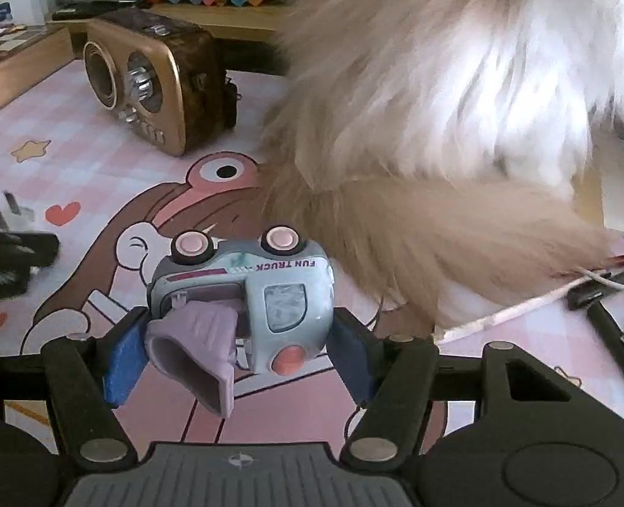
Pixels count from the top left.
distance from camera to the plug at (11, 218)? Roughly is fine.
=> Roughly 0.26m.
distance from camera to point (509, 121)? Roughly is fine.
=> Roughly 0.22m.
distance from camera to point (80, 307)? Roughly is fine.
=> Roughly 0.21m.
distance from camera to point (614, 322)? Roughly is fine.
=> Roughly 0.22m.
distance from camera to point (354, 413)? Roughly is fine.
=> Roughly 0.19m.
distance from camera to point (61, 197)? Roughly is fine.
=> Roughly 0.27m.
